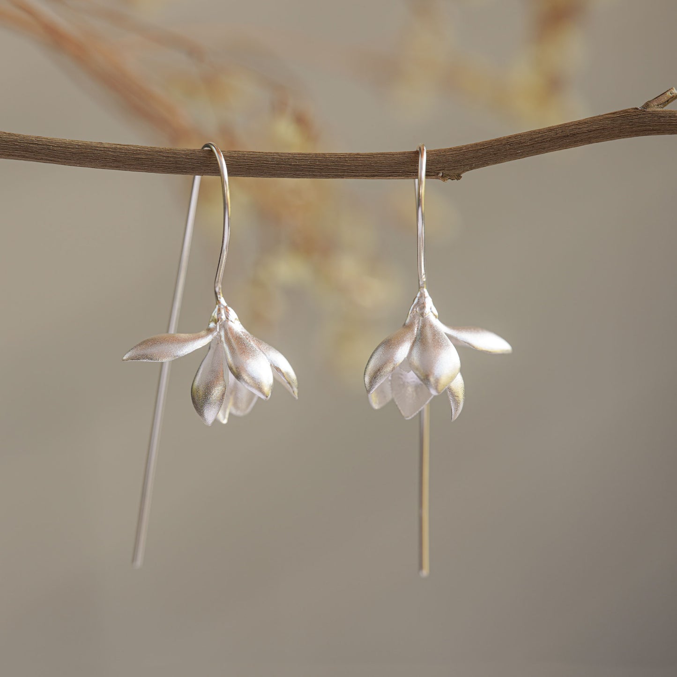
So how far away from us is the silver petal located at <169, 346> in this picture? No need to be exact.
9 cm
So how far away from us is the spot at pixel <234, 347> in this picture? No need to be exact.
9 cm
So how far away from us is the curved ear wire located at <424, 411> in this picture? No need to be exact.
11 cm
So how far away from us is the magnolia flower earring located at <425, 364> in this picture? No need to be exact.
9 cm
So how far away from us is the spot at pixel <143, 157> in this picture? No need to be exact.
10 cm
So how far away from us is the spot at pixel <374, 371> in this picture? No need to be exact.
9 cm
